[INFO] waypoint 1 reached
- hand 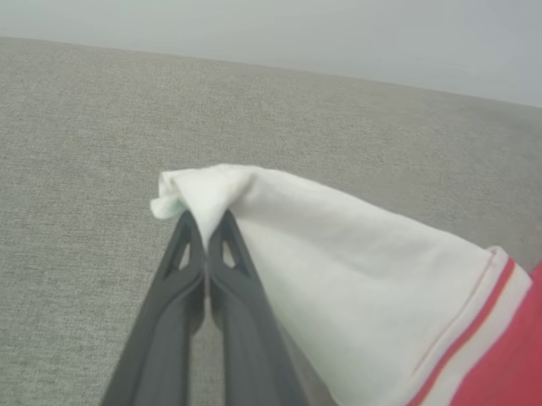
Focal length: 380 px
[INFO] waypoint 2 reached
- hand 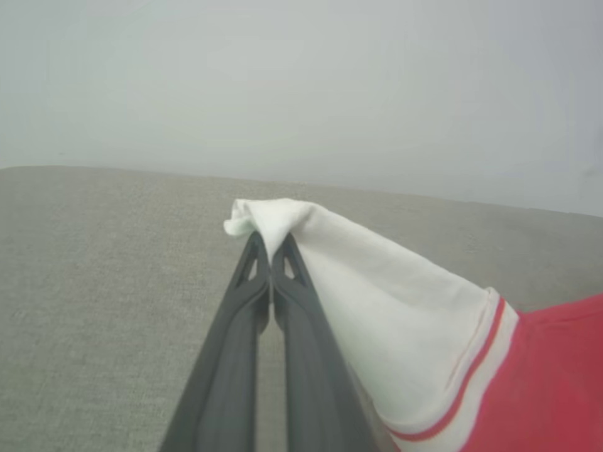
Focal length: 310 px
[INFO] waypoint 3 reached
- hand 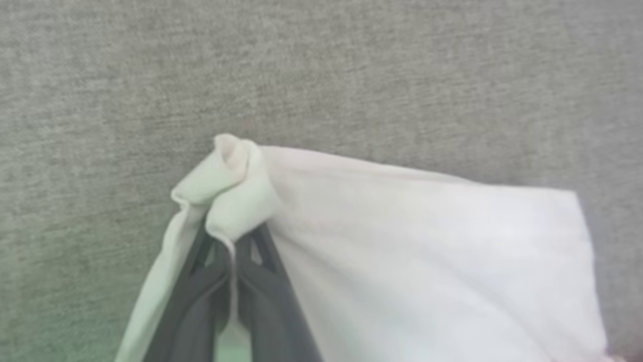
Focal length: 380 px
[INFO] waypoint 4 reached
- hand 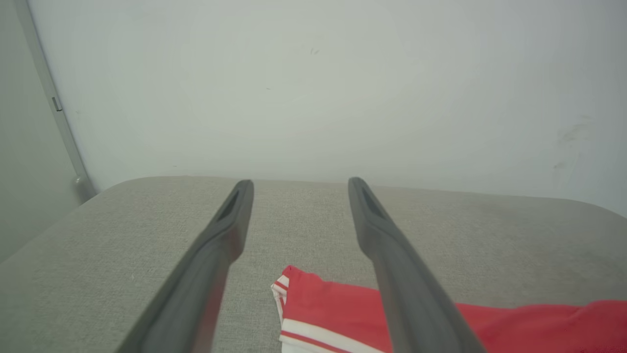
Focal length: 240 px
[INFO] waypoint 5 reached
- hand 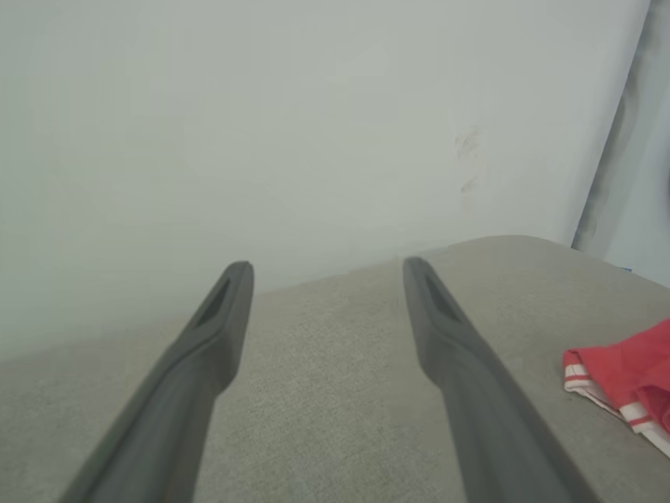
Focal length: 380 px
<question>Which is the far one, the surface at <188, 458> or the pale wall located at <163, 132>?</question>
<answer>the pale wall located at <163, 132></answer>
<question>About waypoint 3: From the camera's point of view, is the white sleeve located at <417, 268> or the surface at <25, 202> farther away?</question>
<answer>the white sleeve located at <417, 268></answer>
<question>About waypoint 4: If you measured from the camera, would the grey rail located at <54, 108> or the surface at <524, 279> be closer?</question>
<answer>the surface at <524, 279></answer>
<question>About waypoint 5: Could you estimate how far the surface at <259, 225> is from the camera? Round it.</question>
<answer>around 56cm</answer>
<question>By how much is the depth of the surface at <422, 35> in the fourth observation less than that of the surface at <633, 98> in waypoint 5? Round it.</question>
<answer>36cm</answer>
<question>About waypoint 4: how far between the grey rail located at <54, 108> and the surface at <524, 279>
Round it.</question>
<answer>around 103cm</answer>
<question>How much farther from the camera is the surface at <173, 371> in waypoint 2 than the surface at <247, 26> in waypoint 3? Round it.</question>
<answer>10cm</answer>
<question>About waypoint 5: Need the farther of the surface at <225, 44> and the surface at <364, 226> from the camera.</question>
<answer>the surface at <364, 226></answer>
